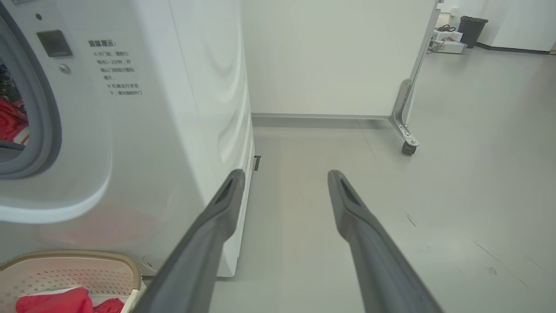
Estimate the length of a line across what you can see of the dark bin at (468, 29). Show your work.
True size ≈ 22.7 cm
Endpoints: (459, 24), (479, 35)
Size in the image = √((479 - 459)² + (35 - 24)²) = 23 px
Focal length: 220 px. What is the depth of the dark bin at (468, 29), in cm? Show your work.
Depth = focal length × true size / size in the image = 220 × 22.7 / 23 = 217.1 cm
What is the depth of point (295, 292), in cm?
41.2
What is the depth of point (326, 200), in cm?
59.5
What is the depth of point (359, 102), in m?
0.803
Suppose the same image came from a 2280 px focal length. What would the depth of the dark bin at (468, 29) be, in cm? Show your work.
Depth = focal length × true size / size in the image = 2280 × 22.7 / 23 = 2250.3 cm
